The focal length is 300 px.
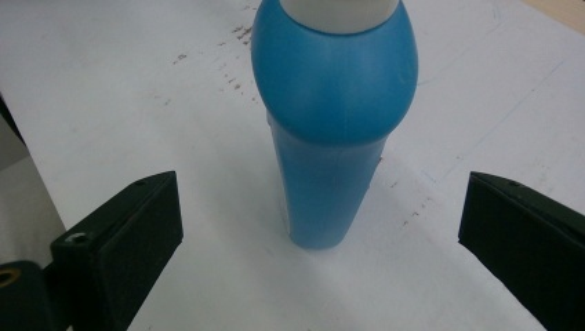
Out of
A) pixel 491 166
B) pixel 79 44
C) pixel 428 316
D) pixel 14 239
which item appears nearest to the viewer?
pixel 428 316

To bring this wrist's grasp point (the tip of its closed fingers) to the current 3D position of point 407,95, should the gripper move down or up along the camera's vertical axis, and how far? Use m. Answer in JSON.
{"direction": "up", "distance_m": 0.027}

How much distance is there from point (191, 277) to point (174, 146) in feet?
0.371

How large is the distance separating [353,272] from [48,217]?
406 mm

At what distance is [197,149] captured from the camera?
261 mm

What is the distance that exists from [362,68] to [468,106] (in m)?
0.243

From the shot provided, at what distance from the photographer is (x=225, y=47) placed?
31.5 centimetres

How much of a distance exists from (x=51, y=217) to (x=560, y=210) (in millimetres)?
504

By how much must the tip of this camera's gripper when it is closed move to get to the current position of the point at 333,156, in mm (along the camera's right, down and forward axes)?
(4, -9, -17)

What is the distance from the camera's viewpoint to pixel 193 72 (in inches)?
11.86

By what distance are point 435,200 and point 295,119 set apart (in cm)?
18.9

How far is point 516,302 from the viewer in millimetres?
202

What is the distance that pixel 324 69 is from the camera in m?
0.080

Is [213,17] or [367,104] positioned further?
[213,17]

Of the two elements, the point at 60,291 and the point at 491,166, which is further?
the point at 491,166

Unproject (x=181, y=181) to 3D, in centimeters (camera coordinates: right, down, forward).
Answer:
(-9.2, 1.4, 24.9)

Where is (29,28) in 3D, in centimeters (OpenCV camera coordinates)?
(-29.7, -15.5, 33.8)

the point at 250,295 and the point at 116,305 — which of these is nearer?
the point at 116,305

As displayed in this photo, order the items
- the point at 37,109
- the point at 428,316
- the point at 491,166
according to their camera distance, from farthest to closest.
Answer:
1. the point at 37,109
2. the point at 491,166
3. the point at 428,316

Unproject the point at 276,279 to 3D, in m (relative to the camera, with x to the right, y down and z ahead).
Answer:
(-0.011, 0.081, 0.213)

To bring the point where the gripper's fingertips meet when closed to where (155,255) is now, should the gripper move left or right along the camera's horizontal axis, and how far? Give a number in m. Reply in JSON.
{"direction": "left", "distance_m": 0.045}

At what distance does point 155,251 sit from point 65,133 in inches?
10.44

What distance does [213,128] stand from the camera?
0.888 feet

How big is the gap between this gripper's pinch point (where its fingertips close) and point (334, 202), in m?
0.024

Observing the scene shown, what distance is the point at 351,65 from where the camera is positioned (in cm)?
7.9

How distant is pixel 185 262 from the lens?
0.720ft

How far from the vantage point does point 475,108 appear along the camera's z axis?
273mm
